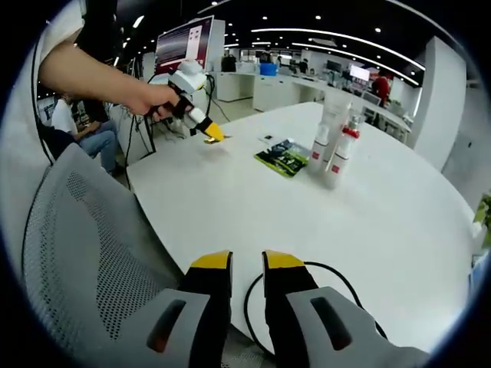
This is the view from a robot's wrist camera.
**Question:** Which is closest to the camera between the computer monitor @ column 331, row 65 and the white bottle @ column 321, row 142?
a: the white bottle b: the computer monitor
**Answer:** a

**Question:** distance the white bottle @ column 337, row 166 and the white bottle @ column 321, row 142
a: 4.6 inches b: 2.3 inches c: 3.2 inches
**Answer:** b

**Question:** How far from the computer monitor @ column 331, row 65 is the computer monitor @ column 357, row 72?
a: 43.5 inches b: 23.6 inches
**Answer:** a

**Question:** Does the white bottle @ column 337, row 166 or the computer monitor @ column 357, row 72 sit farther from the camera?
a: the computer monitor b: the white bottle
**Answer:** a

